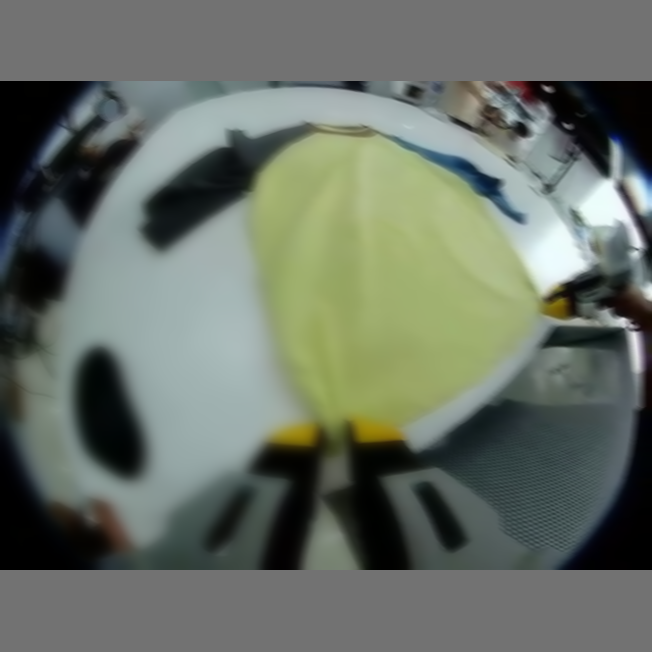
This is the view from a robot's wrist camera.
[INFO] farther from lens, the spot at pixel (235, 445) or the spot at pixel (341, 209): The spot at pixel (341, 209)
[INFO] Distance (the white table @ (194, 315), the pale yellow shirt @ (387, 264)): 15.3 cm
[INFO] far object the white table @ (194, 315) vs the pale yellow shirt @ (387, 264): The pale yellow shirt
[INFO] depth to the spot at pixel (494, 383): 15.2 cm
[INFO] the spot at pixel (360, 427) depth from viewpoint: 10.1 cm
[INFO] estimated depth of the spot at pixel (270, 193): 17.7 cm
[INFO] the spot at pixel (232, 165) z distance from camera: 18.1 cm
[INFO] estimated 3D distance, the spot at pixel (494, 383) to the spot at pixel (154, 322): 28.9 cm
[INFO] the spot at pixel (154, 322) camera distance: 12.2 cm
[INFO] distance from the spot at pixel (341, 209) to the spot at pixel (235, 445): 20.4 cm
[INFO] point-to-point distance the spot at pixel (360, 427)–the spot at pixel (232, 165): 28.3 cm
